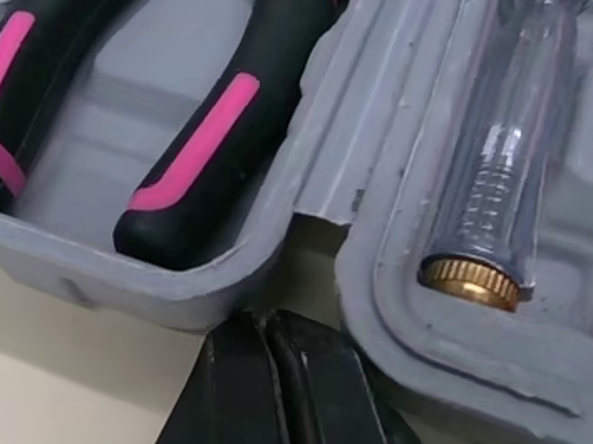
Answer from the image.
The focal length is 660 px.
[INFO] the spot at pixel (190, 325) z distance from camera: 9 cm.
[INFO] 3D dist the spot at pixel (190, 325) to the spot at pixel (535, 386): 5 cm.
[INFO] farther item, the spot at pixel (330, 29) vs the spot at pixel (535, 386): The spot at pixel (330, 29).
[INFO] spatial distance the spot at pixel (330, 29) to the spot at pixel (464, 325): 5 cm.
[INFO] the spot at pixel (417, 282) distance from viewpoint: 8 cm.
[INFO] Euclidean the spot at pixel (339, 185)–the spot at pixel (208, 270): 2 cm.
